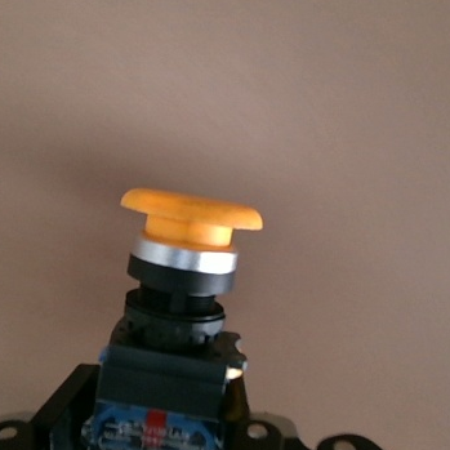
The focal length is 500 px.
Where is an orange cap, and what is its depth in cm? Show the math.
Position in the image: (183, 221)
Opposite edges: (186, 246), (195, 196)
Span in the image = √((195 - 186)² + (246 - 196)²) = 51 px
Actual span ≈ 1.4 cm
Distance = focal length · actual span / span in the image = 500 · 1.4 / 51 = 13.7 cm
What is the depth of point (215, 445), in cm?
12.8
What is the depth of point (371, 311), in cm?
37.6
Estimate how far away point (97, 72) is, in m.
0.34
